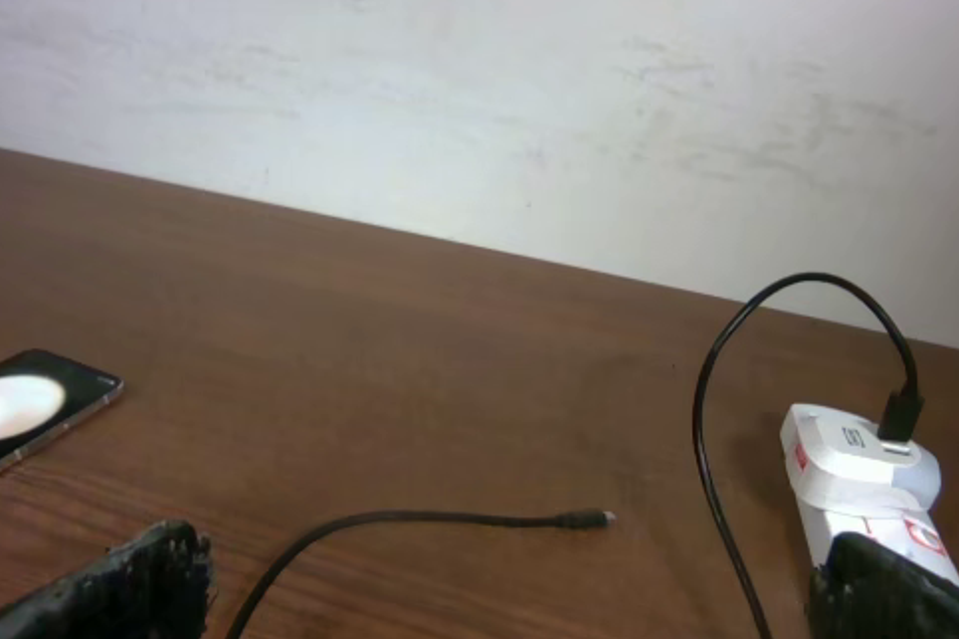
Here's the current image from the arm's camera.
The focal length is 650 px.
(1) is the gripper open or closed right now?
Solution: open
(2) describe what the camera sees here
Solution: A brown wooden surface against a scuffed white wall, with a black cable plugged into a white adapter or power strip on the right, a loose cable end in the middle and a phone-like device at the left edge.
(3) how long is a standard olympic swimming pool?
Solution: An Olympic swimming pool is 50 metres long.
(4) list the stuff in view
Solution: black cable, white adapter or power strip, phone-like device, brown tabletop, white wall, dark gripper fingers
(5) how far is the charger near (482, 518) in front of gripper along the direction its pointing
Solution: ~18.7 cm
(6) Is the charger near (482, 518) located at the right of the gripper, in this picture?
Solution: No
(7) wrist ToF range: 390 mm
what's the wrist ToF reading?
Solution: 390 mm
